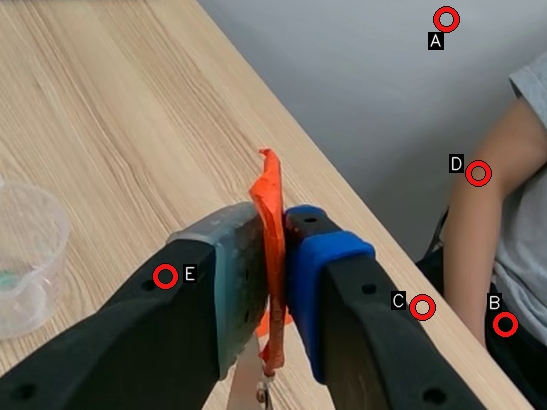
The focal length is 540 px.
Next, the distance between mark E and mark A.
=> 0.860 metres
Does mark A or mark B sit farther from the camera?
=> mark A
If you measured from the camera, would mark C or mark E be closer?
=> mark E
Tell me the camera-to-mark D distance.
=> 0.768 metres
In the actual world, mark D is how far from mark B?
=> 0.219 metres
